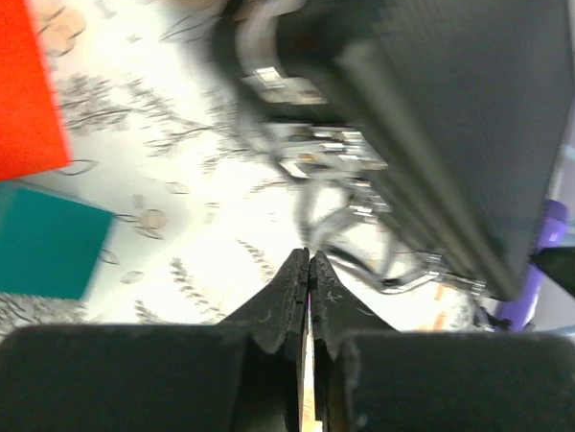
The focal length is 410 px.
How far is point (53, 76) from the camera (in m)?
0.116
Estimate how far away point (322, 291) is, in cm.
10.1
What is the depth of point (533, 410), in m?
0.030
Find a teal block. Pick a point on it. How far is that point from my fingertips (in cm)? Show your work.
Where the fingertips would meet: at (307, 258), depth: about 14.9 cm
Teal block: at (35, 234), depth: about 9.7 cm
Ahead = object depth - fingertip depth = 9.7 - 14.9 = -5.2 cm
Right of the fingertips: about -6.4 cm
Down from the fingertips: about -1.2 cm
Straight-line distance = sqrt(ahead^2 + right^2 + down^2) = sqrt((-5.2)^2 + (-6.4)^2 + (-1.2)^2) = 8.3 cm
